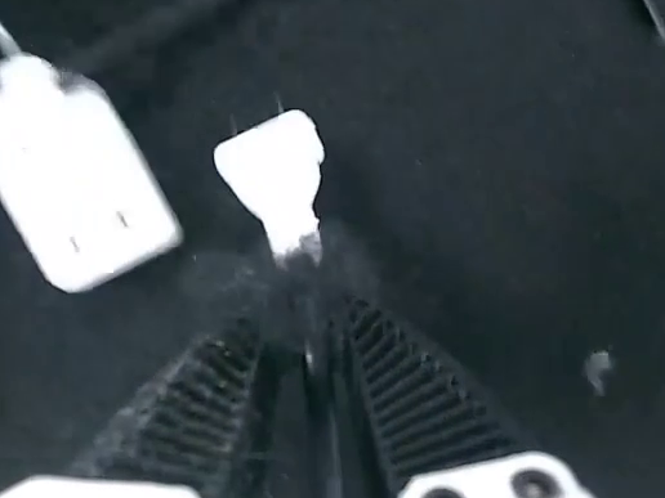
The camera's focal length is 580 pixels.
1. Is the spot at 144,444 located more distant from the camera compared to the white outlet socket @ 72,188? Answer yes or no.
no
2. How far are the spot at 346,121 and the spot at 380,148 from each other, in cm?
Best guess: 1.3 centimetres.
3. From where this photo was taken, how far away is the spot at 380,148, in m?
Somewhere near 0.170 metres.
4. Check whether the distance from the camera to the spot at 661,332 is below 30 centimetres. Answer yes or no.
yes
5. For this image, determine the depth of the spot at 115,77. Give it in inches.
Somewhere near 6.2 inches.
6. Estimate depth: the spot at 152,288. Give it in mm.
Roughly 163 millimetres.
